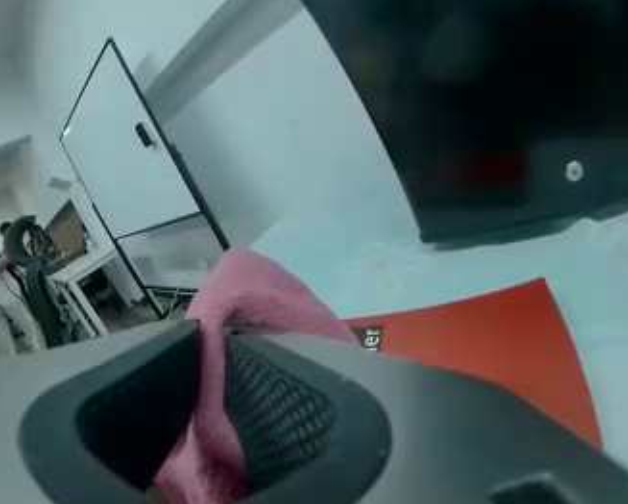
Find the distance between the surface at 98,327 and the camera. I need it in m. Round it.
1.9 m
Estimate how far from the lens the surface at 121,206 is. I need it in m. Round it.
1.4 m
Estimate how far the cloth at 258,297 lies from the surface at 292,102 in the physical scene. I need it in m. Round it.
1.0 m
